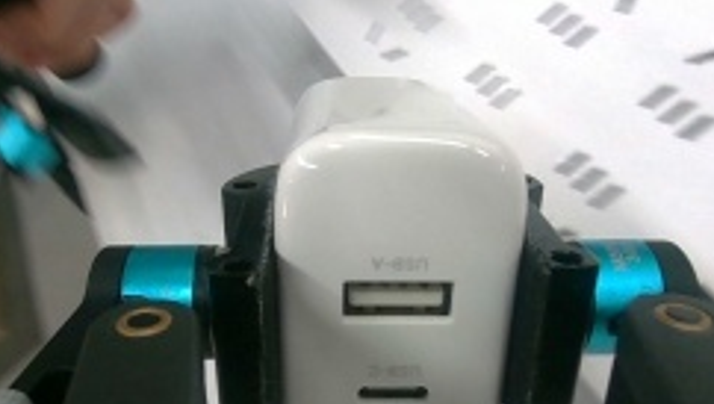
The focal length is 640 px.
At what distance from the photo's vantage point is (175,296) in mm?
87

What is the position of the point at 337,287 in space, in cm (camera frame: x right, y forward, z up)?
(-0.3, 8.9, -1.2)

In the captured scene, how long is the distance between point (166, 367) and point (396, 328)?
0.117 ft

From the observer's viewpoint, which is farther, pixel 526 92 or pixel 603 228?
pixel 526 92

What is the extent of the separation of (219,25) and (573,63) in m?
0.193

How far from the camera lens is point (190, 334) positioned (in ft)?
0.237

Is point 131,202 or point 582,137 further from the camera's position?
point 131,202

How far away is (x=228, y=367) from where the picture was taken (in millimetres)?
84

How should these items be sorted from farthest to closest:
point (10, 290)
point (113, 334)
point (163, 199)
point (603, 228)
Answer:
point (10, 290) → point (163, 199) → point (603, 228) → point (113, 334)

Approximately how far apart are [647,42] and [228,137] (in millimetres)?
168

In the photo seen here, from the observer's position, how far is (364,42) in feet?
0.717

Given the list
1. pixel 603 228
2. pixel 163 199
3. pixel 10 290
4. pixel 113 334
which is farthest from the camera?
pixel 10 290

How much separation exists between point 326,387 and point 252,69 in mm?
217

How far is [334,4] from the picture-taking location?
23.4 centimetres

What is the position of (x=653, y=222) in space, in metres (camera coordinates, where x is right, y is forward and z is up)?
(0.067, 0.148, -0.005)

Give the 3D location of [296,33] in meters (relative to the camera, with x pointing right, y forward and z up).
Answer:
(-0.027, 0.285, 0.073)

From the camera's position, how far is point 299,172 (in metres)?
0.085

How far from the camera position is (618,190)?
0.510 feet

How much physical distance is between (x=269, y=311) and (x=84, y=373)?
2.8cm

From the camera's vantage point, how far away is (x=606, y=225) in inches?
6.02

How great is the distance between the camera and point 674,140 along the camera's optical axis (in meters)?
0.155

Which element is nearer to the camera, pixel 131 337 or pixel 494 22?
pixel 131 337

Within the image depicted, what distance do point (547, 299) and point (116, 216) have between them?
9.78 inches
